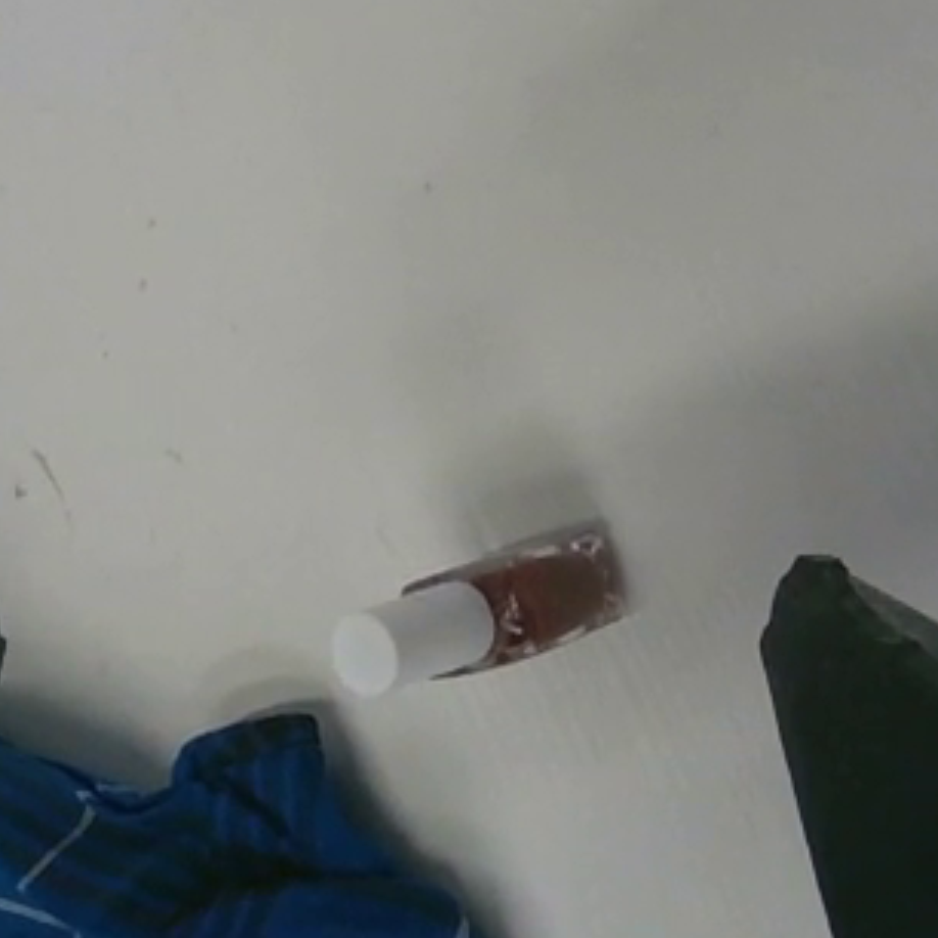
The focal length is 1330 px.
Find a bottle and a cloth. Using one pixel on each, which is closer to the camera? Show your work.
Bottle: pixel (534, 596), depth ≈ 25.7 cm
Cloth: pixel (191, 918), depth ≈ 31.0 cm
Comparison: 25.7 < 31.0
Closer to the camera: bottle
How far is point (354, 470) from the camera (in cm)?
31.8
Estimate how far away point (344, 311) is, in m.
0.31
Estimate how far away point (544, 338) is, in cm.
28.1
